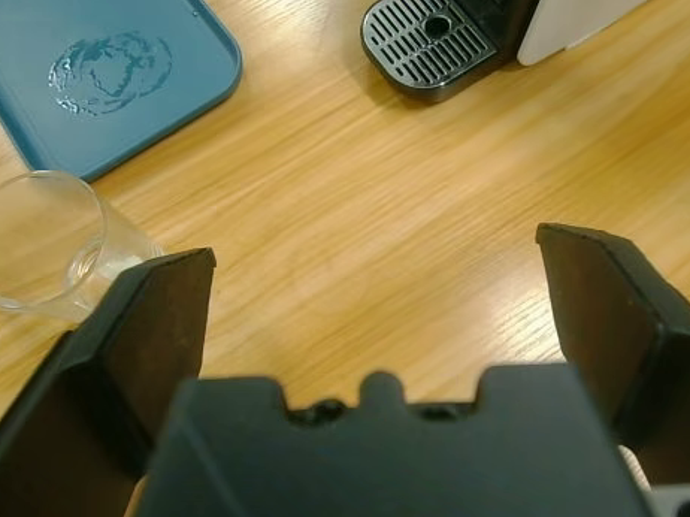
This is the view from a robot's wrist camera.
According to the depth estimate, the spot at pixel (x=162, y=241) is 12.3 inches from the camera.
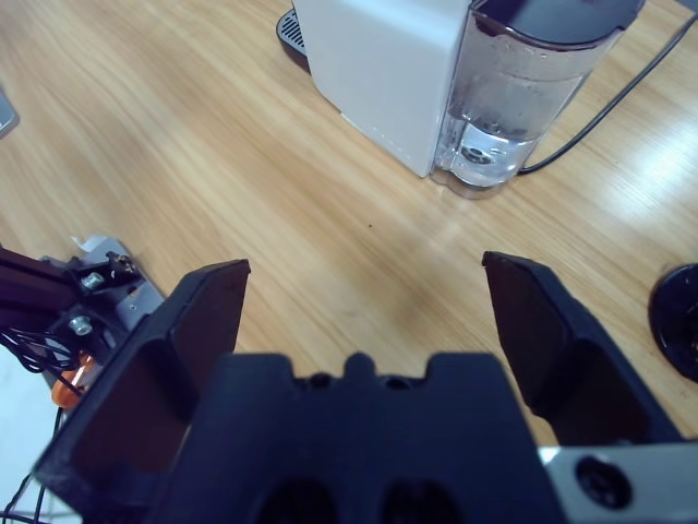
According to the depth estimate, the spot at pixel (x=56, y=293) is 10.2 inches from the camera.
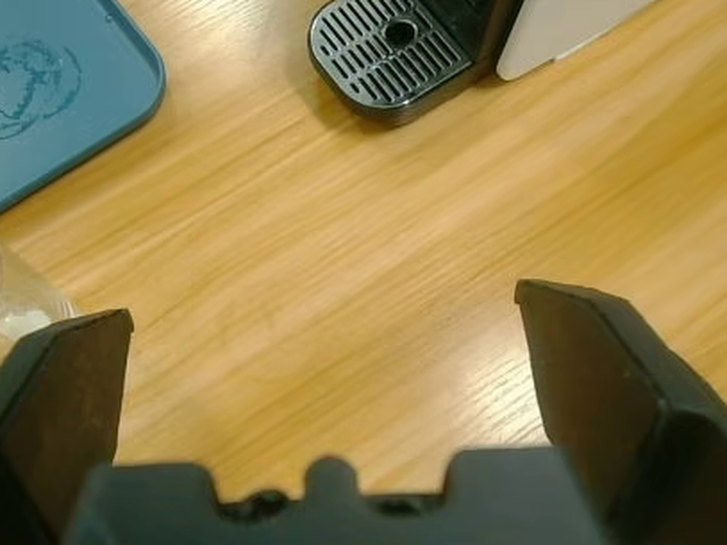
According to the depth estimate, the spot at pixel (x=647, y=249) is 13.1 inches from the camera.
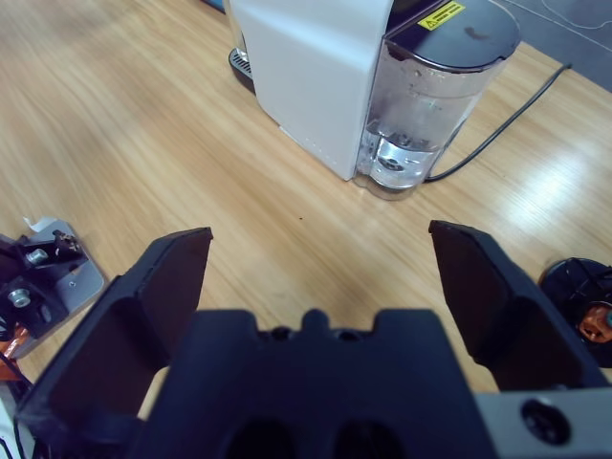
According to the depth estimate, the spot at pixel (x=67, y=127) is 15.0 inches from the camera.
